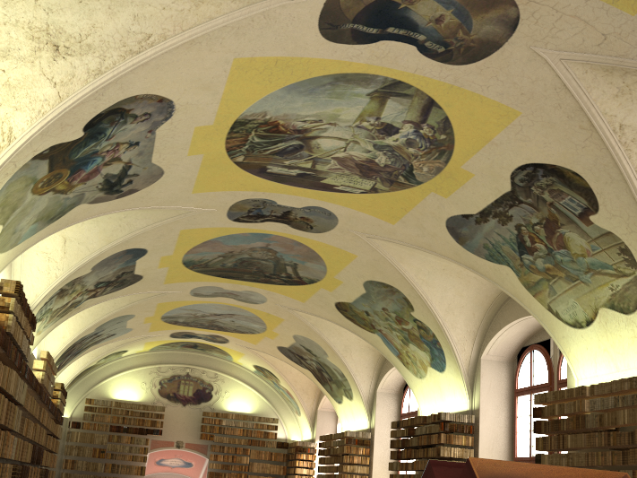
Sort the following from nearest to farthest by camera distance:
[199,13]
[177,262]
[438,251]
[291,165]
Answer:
1. [199,13]
2. [291,165]
3. [438,251]
4. [177,262]

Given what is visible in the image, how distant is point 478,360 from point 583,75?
1048cm

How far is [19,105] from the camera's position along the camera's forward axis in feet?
32.8

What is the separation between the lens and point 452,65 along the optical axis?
36.4 ft

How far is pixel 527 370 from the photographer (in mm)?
19197

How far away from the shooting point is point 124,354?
112 ft

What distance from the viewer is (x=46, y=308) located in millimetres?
18422

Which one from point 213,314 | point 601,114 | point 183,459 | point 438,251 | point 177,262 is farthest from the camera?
point 183,459

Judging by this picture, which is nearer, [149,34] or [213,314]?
[149,34]

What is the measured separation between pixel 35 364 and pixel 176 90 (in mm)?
12282

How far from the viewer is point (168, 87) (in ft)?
36.3

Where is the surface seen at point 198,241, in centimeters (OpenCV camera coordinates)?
(-291, 7, 1917)

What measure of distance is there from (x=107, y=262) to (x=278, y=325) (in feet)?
32.4

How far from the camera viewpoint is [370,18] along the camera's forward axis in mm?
10222

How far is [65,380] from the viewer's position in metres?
32.0

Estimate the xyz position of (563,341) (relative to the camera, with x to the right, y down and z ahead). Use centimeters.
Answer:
(473, 198, 1550)

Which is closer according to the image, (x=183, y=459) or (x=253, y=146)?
(x=253, y=146)

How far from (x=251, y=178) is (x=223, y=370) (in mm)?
21830

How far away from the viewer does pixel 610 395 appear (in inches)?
526

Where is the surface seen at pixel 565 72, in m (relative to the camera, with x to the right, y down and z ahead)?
(3.21, -2.16, 10.63)

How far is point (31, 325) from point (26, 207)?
5.08m

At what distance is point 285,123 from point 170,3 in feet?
13.0

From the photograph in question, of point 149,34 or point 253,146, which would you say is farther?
point 253,146
